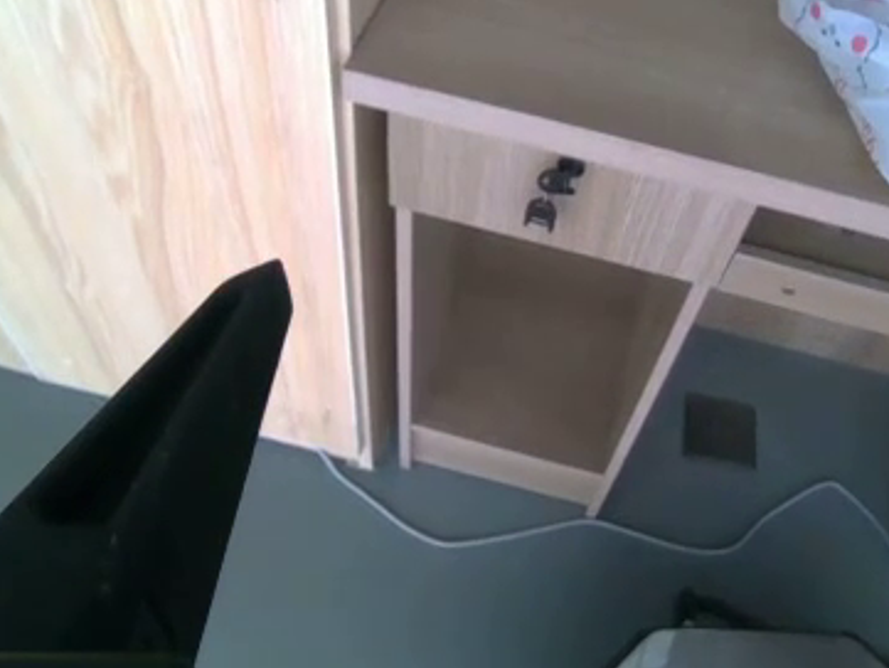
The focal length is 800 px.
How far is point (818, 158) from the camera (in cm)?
58.6
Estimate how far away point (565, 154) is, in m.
0.59
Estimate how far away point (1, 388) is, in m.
1.15
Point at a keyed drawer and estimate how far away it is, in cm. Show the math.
Pixel: (636, 220)
Edges: (389, 159), (731, 244)
Size in the image = √((731 − 389)² + (244 − 159)²) = 352 px
Physical size ≈ 28.3 cm
Depth = focal length × physical size / size in the image = 800 × 28.3 / 352 = 64.3 cm
